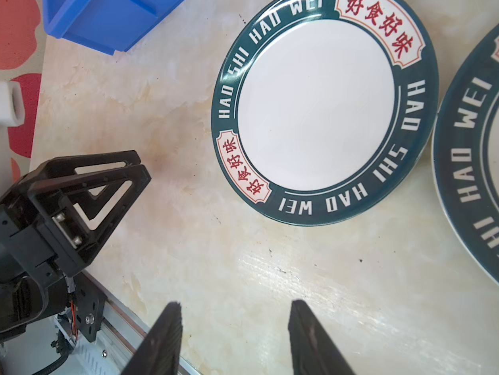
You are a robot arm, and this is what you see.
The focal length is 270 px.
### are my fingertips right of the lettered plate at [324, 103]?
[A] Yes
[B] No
[B]

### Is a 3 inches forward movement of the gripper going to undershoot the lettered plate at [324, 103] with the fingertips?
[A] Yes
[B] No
[A]

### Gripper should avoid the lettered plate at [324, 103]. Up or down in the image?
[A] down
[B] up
[A]

